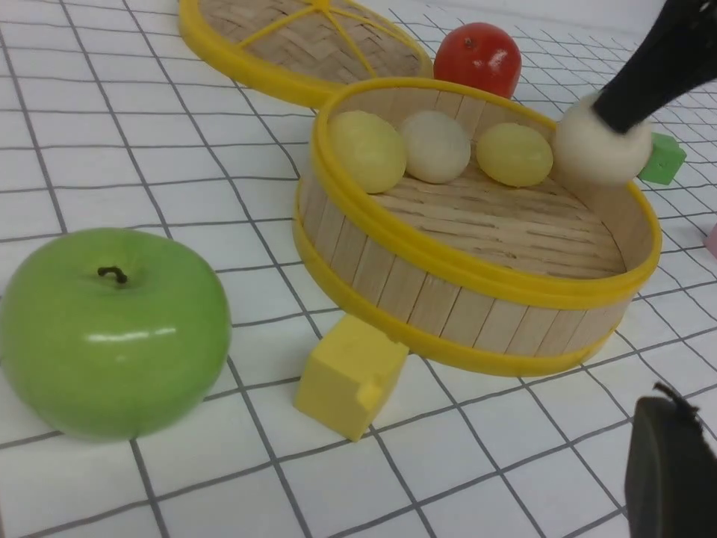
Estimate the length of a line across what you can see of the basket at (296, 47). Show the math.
True span ≈ 20.3 cm
Edges: (196, 53), (426, 53)
Span in pixels = 426 - 196 = 230 px
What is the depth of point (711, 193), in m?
0.655
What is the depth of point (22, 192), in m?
0.346
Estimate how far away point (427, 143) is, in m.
0.419
